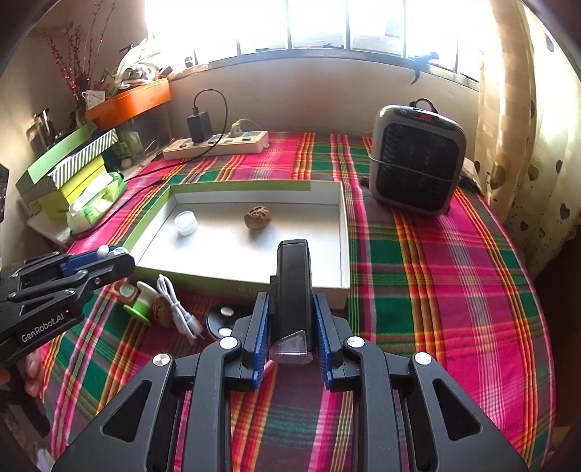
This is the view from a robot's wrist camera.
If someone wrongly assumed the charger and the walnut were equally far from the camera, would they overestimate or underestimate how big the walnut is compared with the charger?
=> overestimate
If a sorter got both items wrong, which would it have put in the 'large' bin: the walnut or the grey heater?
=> the walnut
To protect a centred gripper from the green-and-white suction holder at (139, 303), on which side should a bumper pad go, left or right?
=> left
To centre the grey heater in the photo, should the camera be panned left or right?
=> right
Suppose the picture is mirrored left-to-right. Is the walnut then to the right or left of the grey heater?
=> right
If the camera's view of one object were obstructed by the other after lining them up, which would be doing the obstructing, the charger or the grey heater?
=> the grey heater
